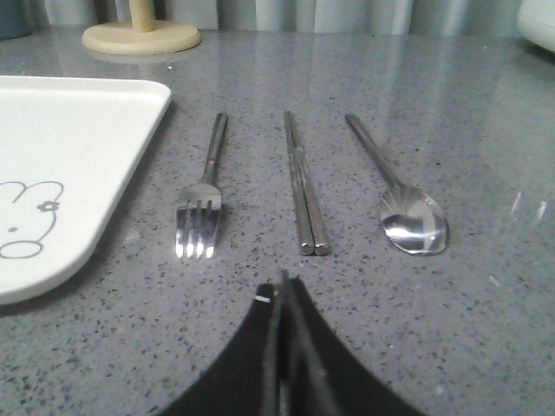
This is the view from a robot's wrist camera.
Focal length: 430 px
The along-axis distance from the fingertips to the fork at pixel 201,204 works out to 0.117 m.
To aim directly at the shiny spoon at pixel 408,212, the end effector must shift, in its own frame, down.
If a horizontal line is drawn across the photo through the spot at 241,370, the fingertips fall above it.
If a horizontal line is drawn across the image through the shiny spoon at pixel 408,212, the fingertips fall below it.
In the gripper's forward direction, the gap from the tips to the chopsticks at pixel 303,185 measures 0.155 m.
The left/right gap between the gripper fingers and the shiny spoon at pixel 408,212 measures 0.075 m right.
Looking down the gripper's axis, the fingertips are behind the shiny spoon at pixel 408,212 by 0.136 m.
